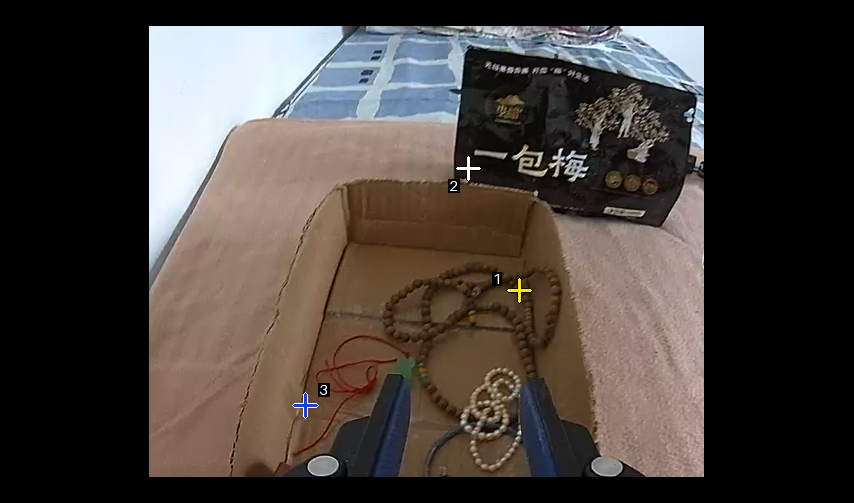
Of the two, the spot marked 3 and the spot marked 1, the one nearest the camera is the spot marked 3.
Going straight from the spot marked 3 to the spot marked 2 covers 25.7 centimeters.
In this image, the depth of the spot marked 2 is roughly 38.8 centimeters.
